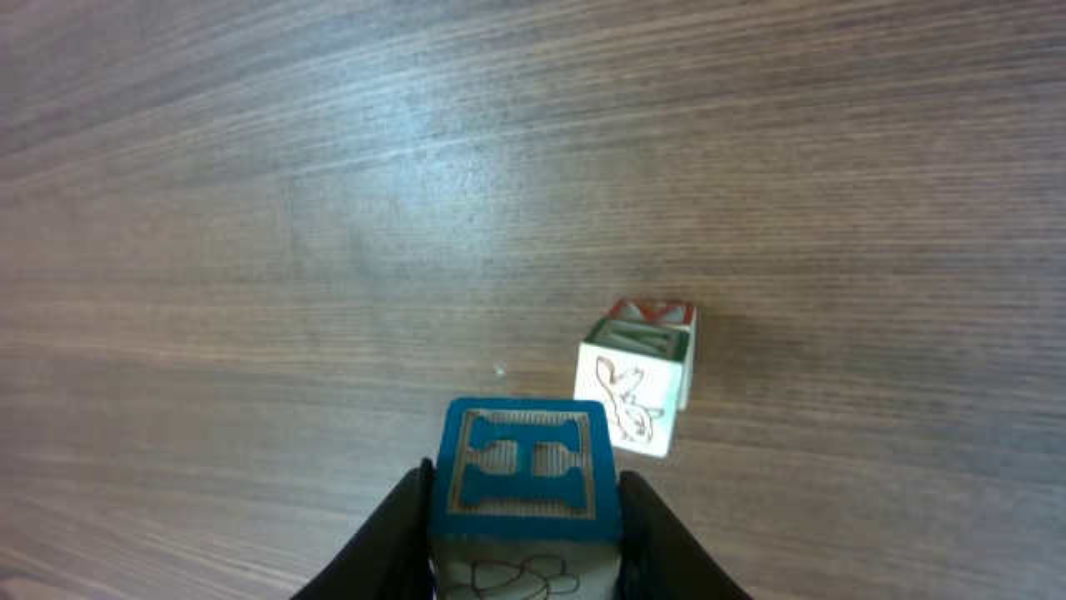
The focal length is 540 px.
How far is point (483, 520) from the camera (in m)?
0.081
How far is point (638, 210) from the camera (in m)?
0.204
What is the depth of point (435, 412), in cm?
26.1
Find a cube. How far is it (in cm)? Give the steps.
Position in the image: (523, 510)
Opposite edges: (432, 499), (618, 499)
Apparent size = 618 − 432 = 186 px
Actual size ≈ 2.9 cm
Distance from the camera = focal length × actual size / apparent size = 540 × 2.9 / 186 = 8.4 cm
